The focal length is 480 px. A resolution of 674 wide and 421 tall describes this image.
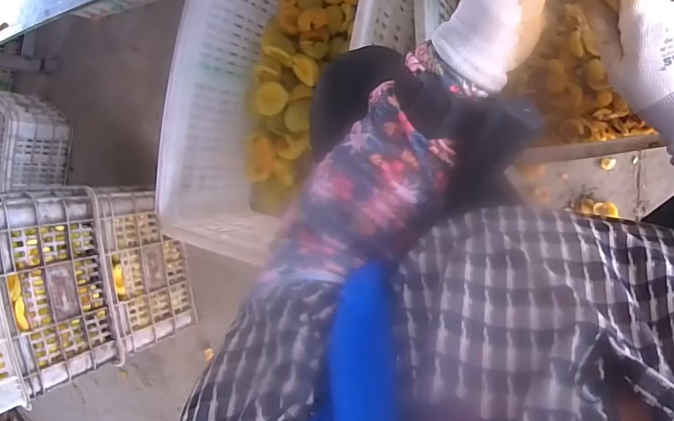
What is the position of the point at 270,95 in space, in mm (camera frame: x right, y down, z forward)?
(-130, -200, 866)

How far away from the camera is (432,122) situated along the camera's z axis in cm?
30.8

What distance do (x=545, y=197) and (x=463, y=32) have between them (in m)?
0.561

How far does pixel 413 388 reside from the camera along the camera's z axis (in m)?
0.205

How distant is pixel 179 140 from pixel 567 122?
2.126 feet

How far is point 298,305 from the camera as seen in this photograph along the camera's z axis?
270 mm

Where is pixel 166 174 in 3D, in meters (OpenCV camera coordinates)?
(-0.312, -0.052, 0.827)

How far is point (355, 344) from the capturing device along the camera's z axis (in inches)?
9.34

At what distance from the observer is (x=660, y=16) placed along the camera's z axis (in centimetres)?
24.4

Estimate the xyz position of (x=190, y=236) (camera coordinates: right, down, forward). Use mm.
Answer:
(-247, 47, 771)

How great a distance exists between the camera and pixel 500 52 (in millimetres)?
275

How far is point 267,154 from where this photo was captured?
37.96 inches

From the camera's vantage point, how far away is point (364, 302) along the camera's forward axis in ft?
0.893

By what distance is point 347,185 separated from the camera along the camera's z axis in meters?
0.337
